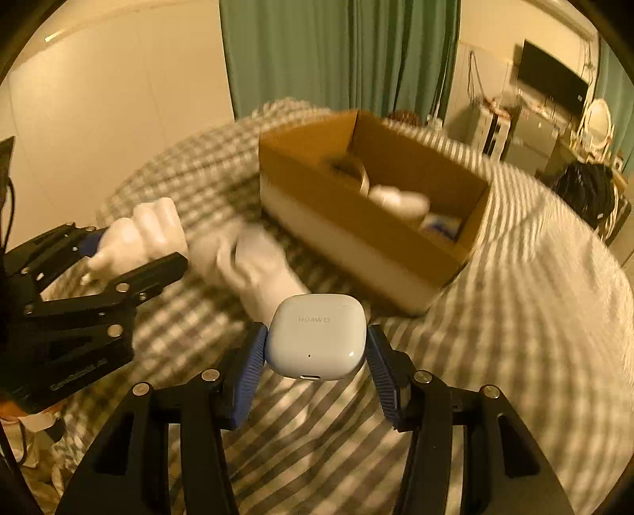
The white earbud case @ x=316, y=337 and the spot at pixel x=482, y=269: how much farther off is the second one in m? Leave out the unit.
0.124
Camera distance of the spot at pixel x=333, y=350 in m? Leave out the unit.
0.100
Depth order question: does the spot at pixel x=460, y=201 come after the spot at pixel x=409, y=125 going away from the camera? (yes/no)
No.
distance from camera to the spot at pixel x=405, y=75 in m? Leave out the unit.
1.610
